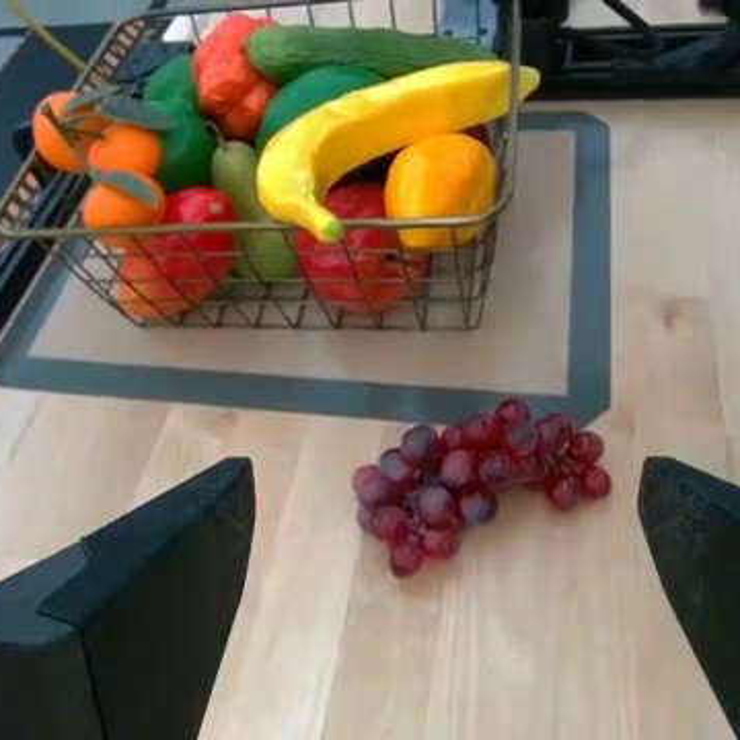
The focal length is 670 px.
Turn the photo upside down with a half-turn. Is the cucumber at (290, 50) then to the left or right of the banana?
right
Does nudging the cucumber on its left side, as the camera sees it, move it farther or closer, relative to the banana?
closer
